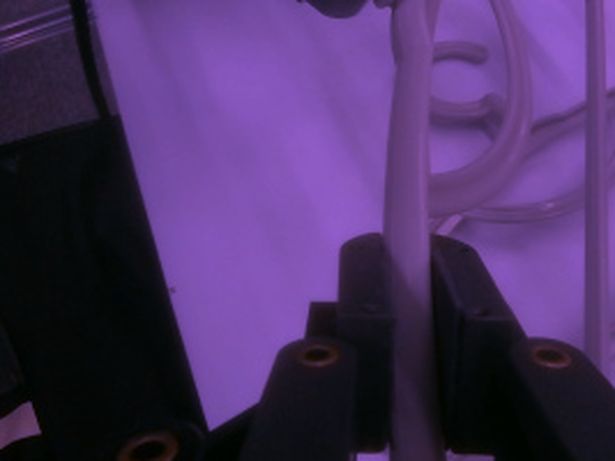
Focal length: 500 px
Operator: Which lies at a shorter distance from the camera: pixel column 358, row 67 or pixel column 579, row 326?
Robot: pixel column 579, row 326
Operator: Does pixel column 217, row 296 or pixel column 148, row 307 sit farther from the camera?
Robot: pixel column 148, row 307
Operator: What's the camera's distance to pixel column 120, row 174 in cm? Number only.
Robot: 38.5
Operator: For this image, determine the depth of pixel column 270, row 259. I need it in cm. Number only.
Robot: 25.3
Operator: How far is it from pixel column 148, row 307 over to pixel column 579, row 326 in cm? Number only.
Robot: 24.8
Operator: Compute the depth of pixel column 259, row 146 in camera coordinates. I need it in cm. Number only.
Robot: 28.3
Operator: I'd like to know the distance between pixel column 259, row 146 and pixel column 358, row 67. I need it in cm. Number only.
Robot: 7.7
